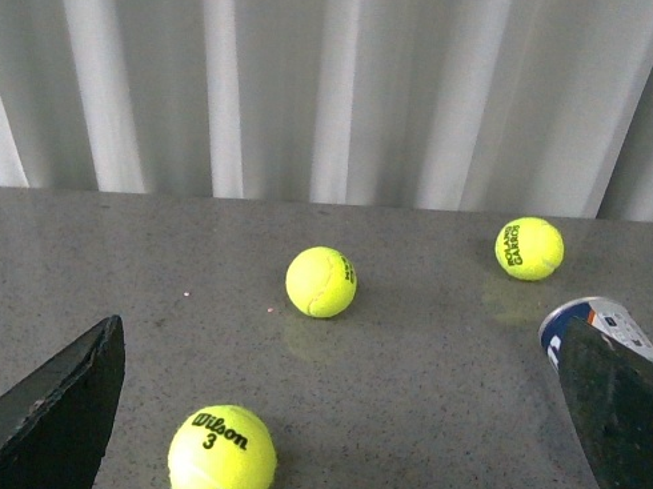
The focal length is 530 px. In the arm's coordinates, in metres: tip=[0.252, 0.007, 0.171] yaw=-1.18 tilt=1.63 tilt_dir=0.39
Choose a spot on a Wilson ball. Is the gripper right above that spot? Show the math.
Wilson ball: at (220, 461)
Where the gripper would land: below the picture
Offset right in the picture: about -0.043 m
Offset up in the picture: about 0.140 m
Picture right, in the arm's axes = (cos(yaw), sin(yaw)) = (cos(-1.18), sin(-1.18)) = (0.381, -0.925)
Picture up, in the arm's axes = (-sin(yaw), cos(yaw)) = (0.925, 0.381)
Move = offset right * picture right + offset up * picture up = -0.043 * (0.381, -0.925) + 0.140 * (0.925, 0.381) = (0.113, 0.093) m
Target = tip + move = (0.252, 0.007) + (0.113, 0.093) = (0.365, 0.100) m
Length of the move = sqrt(0.113^2 + 0.093^2) = 0.146 m
Lined up (within 0.02 m)? 0.146 >= 0.02, so no
